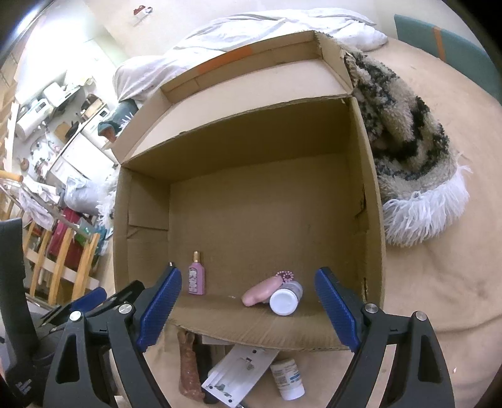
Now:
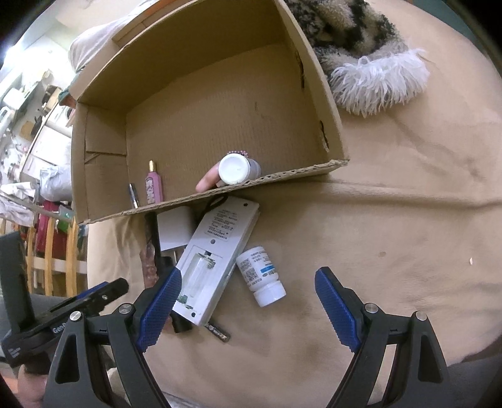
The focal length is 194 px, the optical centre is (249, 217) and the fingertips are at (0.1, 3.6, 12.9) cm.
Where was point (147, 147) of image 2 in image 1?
[191, 230]
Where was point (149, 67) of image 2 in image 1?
[204, 154]
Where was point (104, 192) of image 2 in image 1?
[145, 271]
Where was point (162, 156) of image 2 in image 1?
[207, 249]
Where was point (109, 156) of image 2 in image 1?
[151, 231]
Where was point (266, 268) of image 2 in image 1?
[294, 377]
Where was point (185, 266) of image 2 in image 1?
[228, 366]
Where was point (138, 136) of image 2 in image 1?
[182, 215]
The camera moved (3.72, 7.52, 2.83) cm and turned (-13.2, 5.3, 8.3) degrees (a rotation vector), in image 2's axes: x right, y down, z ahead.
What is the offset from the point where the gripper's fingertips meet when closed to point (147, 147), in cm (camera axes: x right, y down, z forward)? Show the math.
Same point in image 1: (191, 230)
Lens distortion: too large to triangulate
Depth by eye ≈ 23.7 cm
Right of the camera ≈ -14.7 cm
Down from the camera ≈ -10.2 cm
Offset = (right, down, depth) - fingertips = (-14.7, -10.2, 23.7) - (0.1, 3.6, 12.9) = (-14.8, -13.8, 10.8) cm
Between the fingers? no
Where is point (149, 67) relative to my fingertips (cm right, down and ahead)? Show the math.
Same point in image 1: (204, 154)
Lens distortion: too large to triangulate
Depth by eye ≈ 15.9 cm
Right of the camera ≈ -12.3 cm
Down from the camera ≈ -18.5 cm
Offset = (right, down, depth) - fingertips = (-12.3, -18.5, 15.9) - (0.1, 3.6, 12.9) = (-12.4, -22.1, 3.0) cm
Between the fingers? no
